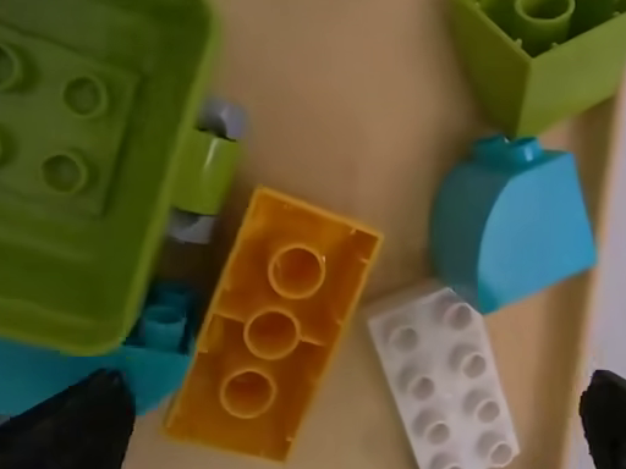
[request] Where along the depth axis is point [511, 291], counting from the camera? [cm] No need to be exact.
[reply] 11 centimeters
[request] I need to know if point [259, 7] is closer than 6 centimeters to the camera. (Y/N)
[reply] N
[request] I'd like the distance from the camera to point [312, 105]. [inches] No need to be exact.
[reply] 5 inches
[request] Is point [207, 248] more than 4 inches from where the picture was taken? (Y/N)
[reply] Y
